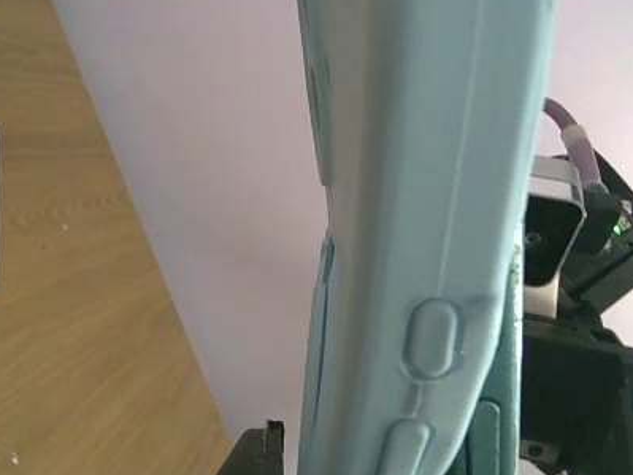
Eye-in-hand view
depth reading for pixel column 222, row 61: 731 mm
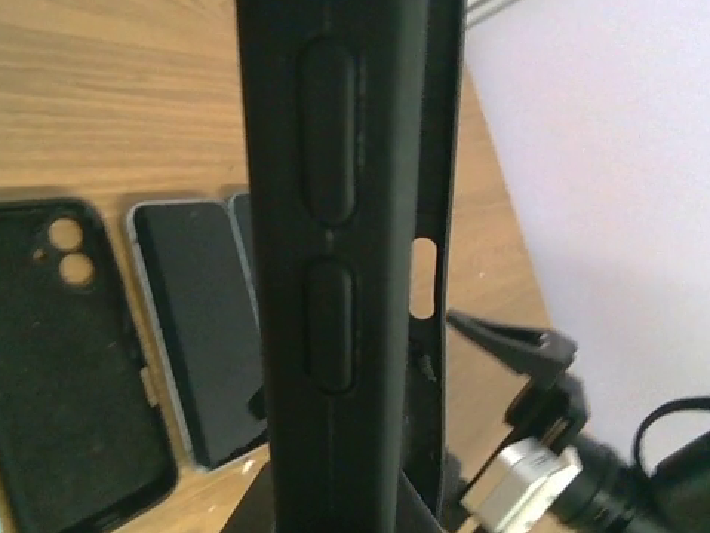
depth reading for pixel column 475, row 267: 626 mm
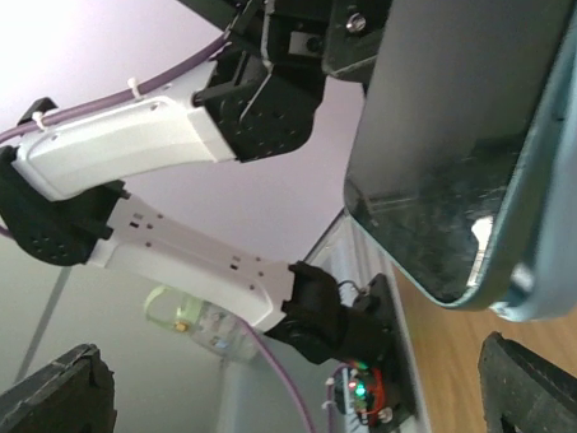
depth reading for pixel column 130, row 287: 1013 mm
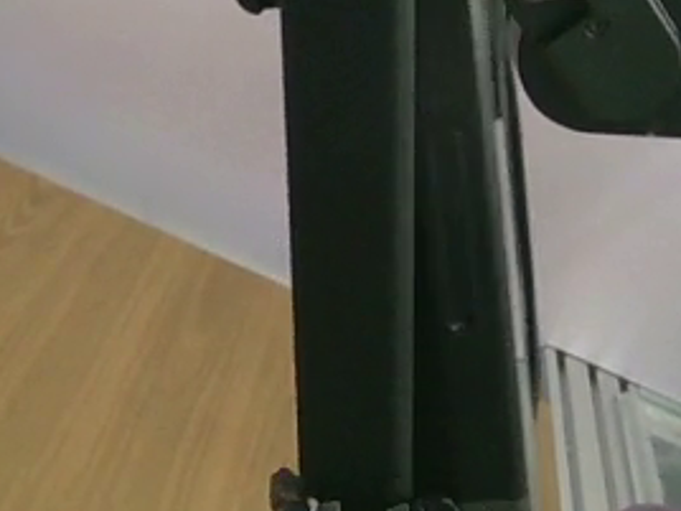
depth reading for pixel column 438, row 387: 102 mm
